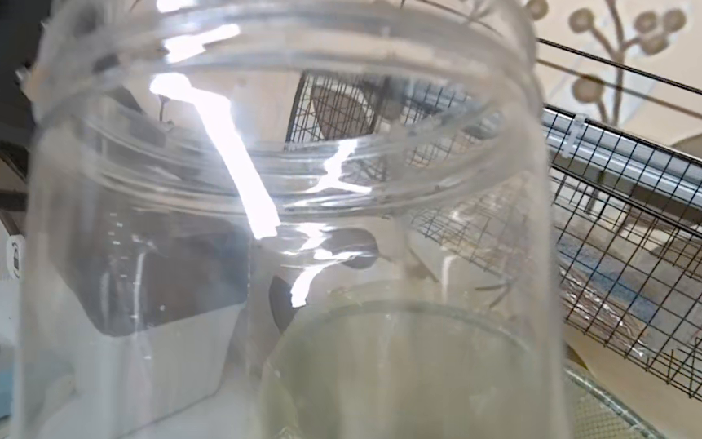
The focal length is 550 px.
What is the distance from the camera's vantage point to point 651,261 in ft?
1.62

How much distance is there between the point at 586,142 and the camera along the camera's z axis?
47.8cm

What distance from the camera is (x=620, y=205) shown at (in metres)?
0.49

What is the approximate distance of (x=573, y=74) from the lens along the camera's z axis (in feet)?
1.64

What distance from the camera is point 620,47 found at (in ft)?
1.57

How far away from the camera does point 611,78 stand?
48.7 cm

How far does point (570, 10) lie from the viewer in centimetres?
49.6

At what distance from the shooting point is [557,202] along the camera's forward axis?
1.709 feet
